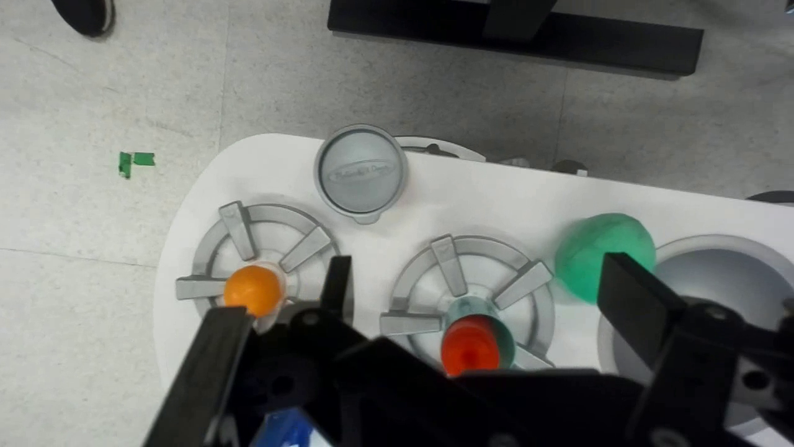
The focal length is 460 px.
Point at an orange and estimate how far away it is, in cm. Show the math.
Pixel: (252, 290)
Edges: (227, 279), (280, 299)
Size in the image = √((280 − 227)² + (299 − 279)²) = 57 px
Real size ≈ 4.4 cm
Distance = focal length × real size / size in the image = 460 × 4.4 / 57 = 35.5 cm
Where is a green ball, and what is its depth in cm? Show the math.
Pixel: (610, 233)
Edges: (558, 278), (645, 229)
Size in the image = √((645 − 558)² + (278 − 229)²) = 100 px
Real size ≈ 6.8 cm
Distance = focal length × real size / size in the image = 460 × 6.8 / 100 = 31.3 cm
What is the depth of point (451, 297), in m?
0.369
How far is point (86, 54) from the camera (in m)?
0.899
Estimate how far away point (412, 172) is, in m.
0.380
